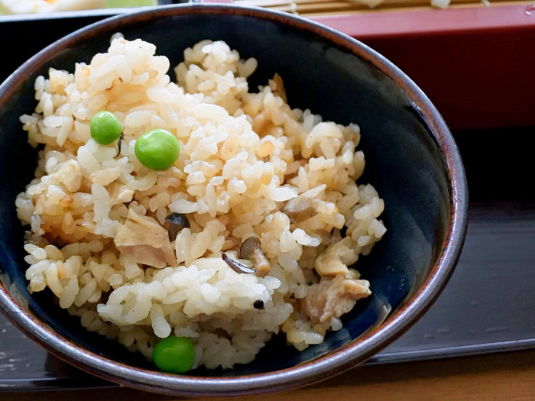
What's the camera's distance to the green pea at (x=157, y=149)? (in cm) Format: JSON
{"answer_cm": 16.6}
Estimate the distance between the camera and the chicken piece at (x=333, y=298). (in cm) Format: JSON
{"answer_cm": 17.2}
Pixel (x=4, y=208): less than 20 centimetres from camera? Format: JSON
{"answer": true}
